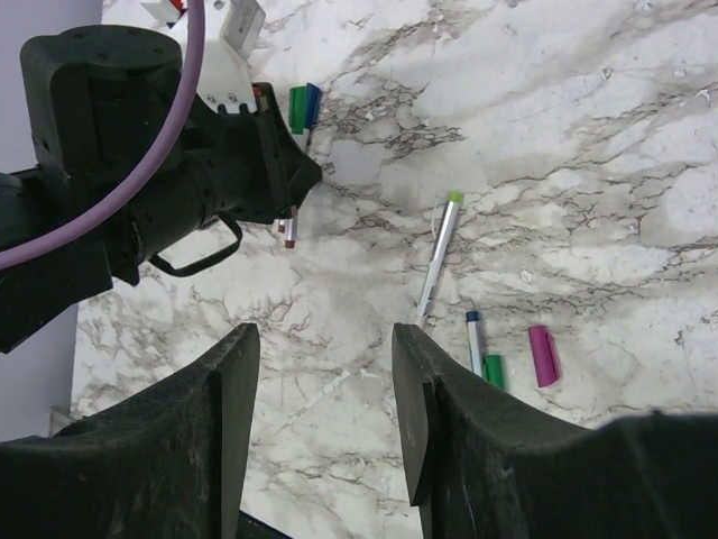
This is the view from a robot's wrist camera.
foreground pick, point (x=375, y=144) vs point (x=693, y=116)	point (x=693, y=116)
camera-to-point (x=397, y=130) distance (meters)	0.409
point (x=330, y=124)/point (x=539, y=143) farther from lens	point (x=330, y=124)
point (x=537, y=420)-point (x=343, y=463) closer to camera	point (x=537, y=420)
